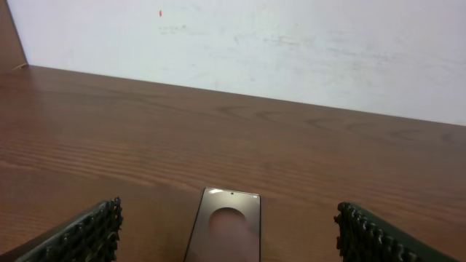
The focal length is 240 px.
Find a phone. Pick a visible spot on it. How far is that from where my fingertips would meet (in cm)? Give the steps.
Where the fingertips would meet: at (232, 215), depth ~ 9.5 cm
Phone: at (226, 233), depth ~ 27.0 cm
Ahead = object depth - fingertip depth = 27.0 - 9.5 = 17.5 cm
Right of the fingertips ~ -0.9 cm
Down from the fingertips ~ 8.4 cm
Total distance = sqrt(ahead**2 + right**2 + down**2) = sqrt(17.5**2 + (-0.9)**2 + 8.4**2) = 19.4 cm
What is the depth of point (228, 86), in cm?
60.3
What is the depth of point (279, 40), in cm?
54.1
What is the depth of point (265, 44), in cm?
54.7
